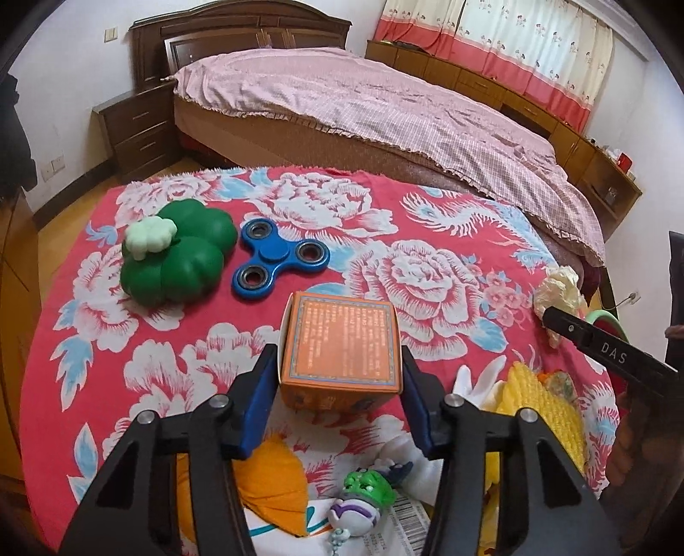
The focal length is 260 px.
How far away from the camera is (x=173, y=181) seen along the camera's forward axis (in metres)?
0.23

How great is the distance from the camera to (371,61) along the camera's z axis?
1657mm

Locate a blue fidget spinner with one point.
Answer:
[278,257]

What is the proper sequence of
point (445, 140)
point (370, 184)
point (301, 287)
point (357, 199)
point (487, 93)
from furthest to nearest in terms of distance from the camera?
point (487, 93), point (445, 140), point (370, 184), point (357, 199), point (301, 287)

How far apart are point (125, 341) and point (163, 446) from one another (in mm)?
113

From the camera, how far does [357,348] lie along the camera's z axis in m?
0.10

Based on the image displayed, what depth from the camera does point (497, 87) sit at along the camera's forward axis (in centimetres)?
173.2

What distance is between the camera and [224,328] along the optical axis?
14.9 centimetres

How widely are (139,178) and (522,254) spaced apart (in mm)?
1642

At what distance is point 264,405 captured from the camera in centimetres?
8.5

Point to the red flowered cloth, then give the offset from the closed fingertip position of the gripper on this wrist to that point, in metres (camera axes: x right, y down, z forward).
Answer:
[427, 240], offset (0.081, -0.074, 0.098)

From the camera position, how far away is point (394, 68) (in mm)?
2205

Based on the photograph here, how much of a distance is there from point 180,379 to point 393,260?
0.17 m

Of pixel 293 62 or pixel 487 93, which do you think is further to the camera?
pixel 487 93

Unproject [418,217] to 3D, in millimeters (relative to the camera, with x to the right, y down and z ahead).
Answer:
(79, -66, 248)

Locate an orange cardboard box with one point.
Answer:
(340,342)

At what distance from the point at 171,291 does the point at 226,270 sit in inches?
1.74

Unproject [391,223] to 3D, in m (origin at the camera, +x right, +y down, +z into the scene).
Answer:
(0.049, -0.055, 0.235)

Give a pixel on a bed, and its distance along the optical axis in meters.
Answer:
(384, 103), 0.707 meters

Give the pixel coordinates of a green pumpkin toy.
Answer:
(175, 252)

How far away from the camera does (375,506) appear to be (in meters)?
0.07

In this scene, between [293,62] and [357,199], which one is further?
[293,62]

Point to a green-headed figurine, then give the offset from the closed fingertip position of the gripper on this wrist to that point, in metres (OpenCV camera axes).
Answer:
(363, 496), offset (0.010, 0.048, -0.054)
